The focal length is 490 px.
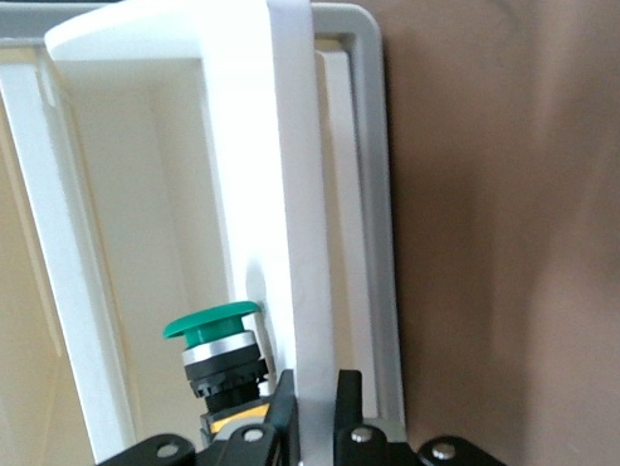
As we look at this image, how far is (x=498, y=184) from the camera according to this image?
182 mm

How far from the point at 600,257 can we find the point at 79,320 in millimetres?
200

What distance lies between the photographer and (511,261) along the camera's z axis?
0.598 ft

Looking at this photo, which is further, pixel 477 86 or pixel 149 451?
pixel 477 86

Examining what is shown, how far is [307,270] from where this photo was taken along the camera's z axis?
0.441 ft

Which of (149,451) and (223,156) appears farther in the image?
(223,156)

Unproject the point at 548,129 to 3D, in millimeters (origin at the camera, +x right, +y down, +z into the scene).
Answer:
(80, -35, 156)

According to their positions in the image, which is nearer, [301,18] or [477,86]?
[301,18]

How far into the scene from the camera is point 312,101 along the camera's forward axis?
5.02 inches

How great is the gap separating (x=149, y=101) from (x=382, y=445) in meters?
0.251

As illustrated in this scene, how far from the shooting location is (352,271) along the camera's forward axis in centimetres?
25.8

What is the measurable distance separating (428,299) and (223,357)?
11.4cm

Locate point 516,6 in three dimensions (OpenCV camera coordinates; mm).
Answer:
(70, -77, 160)

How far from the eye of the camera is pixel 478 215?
0.196 m

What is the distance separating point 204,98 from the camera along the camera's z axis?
0.796 ft

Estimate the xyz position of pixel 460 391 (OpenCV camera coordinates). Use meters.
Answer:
(0.072, 0.076, 0.228)

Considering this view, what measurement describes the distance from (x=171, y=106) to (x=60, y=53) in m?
0.096

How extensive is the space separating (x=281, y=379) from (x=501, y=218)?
0.102 meters

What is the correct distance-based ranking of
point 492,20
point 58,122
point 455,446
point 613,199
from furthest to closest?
1. point 58,122
2. point 492,20
3. point 613,199
4. point 455,446

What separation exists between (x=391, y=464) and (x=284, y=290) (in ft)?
0.172

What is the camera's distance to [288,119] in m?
0.125

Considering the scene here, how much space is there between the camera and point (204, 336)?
0.181m

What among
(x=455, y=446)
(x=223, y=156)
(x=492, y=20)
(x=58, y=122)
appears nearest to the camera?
(x=455, y=446)
